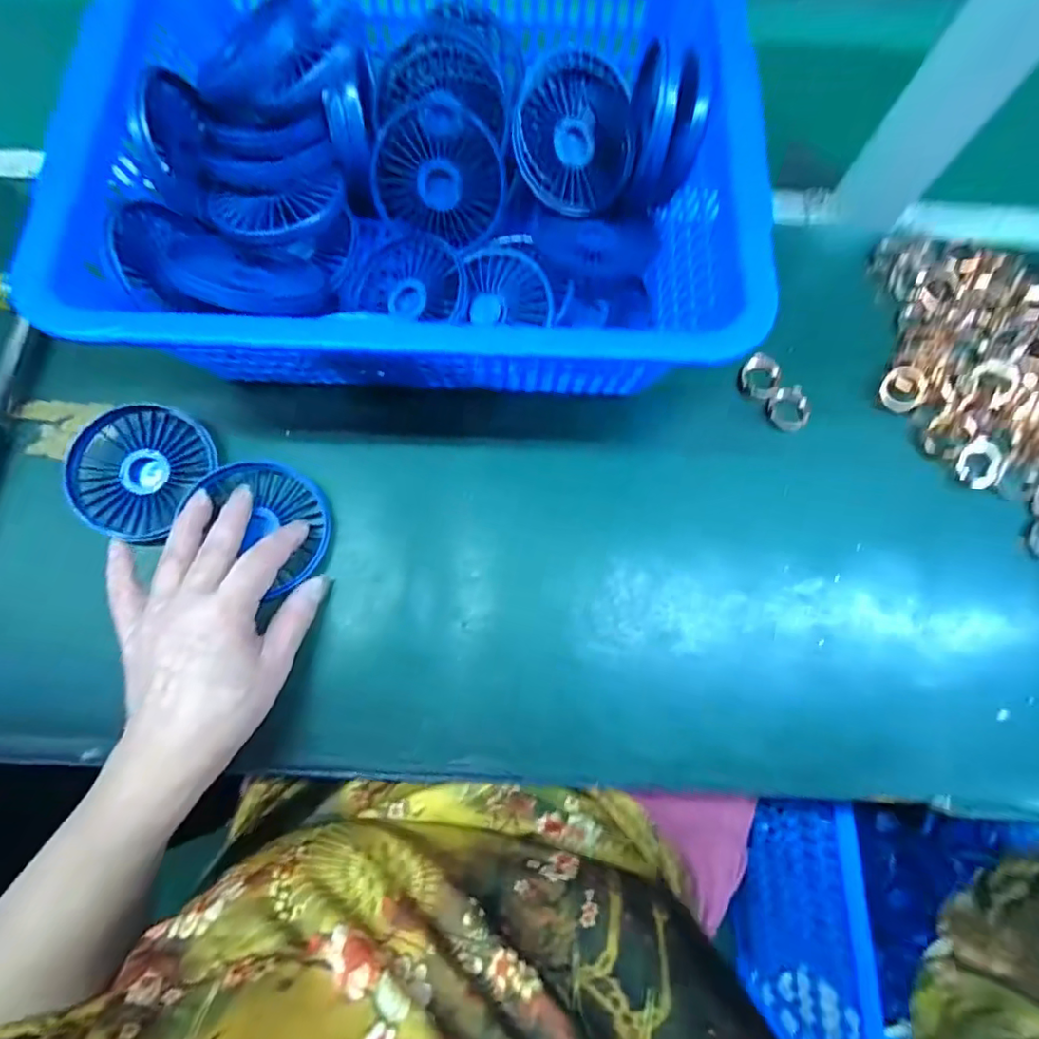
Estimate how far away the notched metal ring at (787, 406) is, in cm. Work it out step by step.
Opposite edges: (764, 408), (810, 408)
Actual span ~ 3.2 cm
Span in the image = 810 - 764 = 46 px
Focal length ~ 540 px
Depth = focal length * actual span / span in the image = 540 * 3.2 / 46 = 37.6 cm
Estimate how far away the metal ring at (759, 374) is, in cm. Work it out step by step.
Opposite edges: (760, 352), (760, 402)
Actual span ~ 3.5 cm
Span in the image = 402 - 352 = 50 px
Depth = focal length * actual span / span in the image = 540 * 3.5 / 50 = 37.8 cm
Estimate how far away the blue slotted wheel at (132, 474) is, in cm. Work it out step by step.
Opposite edges: (179, 411), (93, 529)
Actual span ~ 9.6 cm
Span in the image = sqrt((179 - 93)**2 + (529 - 411)**2) = 146 px
Depth = focal length * actual span / span in the image = 540 * 9.6 / 146 = 35.5 cm
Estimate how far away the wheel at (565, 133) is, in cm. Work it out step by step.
Opposite edges: (572, 50), (572, 218)
Actual span ~ 11.7 cm
Span in the image = 218 - 50 = 168 px
Depth = focal length * actual span / span in the image = 540 * 11.7 / 168 = 37.6 cm
